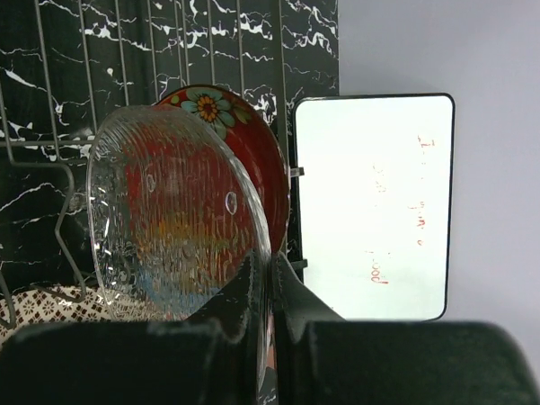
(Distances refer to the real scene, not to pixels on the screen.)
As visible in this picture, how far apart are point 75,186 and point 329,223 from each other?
14.93 inches

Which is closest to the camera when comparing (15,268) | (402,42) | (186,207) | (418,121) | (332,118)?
(186,207)

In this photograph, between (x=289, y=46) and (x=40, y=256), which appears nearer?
(x=40, y=256)

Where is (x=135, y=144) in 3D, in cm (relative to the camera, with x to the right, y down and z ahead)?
(-6.7, -2.9, 17.4)

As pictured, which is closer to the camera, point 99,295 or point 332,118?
point 99,295

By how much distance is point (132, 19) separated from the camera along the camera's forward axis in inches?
12.47

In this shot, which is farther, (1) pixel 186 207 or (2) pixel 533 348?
(2) pixel 533 348

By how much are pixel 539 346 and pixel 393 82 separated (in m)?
0.529

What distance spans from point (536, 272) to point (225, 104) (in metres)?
0.610

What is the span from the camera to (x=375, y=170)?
571 mm

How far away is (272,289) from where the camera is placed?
3.78 inches

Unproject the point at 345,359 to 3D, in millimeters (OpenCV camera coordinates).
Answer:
(7, 14, 31)

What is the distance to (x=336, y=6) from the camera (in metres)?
0.677

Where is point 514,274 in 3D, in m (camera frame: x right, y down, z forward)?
(0.423, 0.124, 0.599)

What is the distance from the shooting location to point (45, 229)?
265 millimetres

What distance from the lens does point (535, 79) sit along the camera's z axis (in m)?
0.538

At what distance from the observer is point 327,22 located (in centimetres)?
64.7

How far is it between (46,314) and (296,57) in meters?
0.490

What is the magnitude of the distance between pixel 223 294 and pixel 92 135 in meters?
0.254

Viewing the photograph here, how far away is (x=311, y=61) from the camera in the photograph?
0.605 meters

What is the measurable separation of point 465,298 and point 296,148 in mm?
437

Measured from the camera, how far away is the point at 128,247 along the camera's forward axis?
190 millimetres

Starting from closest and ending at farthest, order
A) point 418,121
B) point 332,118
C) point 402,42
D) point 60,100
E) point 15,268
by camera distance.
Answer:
point 15,268
point 60,100
point 332,118
point 418,121
point 402,42
